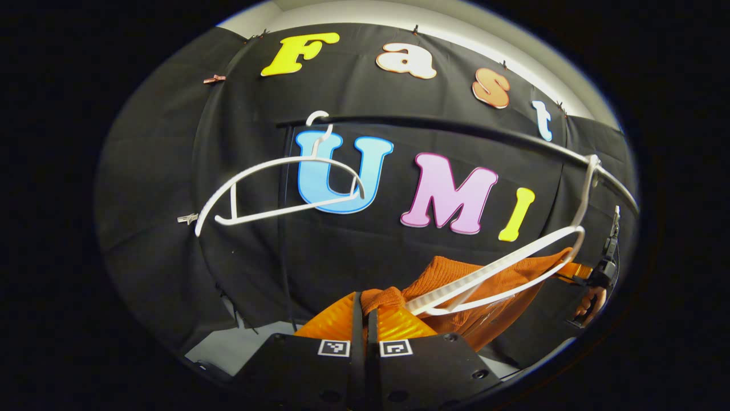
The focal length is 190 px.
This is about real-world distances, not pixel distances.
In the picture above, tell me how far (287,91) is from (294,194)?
43.3 centimetres

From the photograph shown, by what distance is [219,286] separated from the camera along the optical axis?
72.6 centimetres

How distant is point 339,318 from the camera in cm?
9.3

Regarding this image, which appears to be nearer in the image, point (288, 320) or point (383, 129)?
point (383, 129)

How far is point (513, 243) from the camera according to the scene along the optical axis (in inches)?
26.92

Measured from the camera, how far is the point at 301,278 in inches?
29.10

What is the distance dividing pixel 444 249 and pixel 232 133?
989mm

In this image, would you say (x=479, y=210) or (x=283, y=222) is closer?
(x=283, y=222)

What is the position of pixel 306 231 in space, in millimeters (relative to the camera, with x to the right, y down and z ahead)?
(-214, 89, 649)

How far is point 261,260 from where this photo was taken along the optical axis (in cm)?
71.6

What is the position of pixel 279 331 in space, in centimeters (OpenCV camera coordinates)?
(-56.8, 92.4, 86.6)

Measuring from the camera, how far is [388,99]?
19.64 inches

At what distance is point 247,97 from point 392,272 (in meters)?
0.994

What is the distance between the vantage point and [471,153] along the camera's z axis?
54.1cm

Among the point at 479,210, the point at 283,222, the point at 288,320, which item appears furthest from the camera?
the point at 288,320

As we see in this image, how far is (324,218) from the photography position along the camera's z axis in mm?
630

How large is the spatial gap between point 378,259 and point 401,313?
0.609 m

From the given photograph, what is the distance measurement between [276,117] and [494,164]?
2.682 ft

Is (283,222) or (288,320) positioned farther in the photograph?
(288,320)

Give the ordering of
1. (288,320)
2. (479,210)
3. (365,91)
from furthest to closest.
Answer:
1. (288,320)
2. (479,210)
3. (365,91)

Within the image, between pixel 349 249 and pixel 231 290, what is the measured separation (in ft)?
2.694

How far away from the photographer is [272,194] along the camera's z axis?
23.52 inches

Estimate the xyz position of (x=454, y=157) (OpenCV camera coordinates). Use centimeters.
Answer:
(31.5, -20.9, 55.3)
